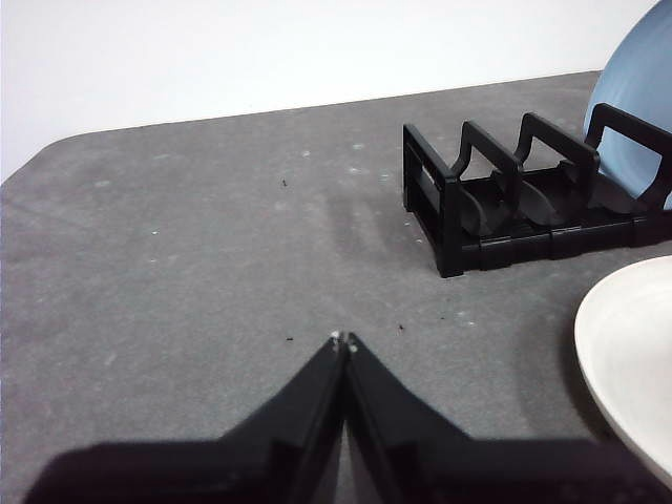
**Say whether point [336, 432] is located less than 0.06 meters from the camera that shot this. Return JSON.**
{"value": false}

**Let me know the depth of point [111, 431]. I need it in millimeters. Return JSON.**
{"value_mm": 255}

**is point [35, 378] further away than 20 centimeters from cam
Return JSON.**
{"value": true}

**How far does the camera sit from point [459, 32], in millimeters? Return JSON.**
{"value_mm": 720}

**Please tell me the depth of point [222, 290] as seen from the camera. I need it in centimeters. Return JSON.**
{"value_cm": 35.4}

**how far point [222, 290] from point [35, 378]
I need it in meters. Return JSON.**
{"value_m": 0.126}

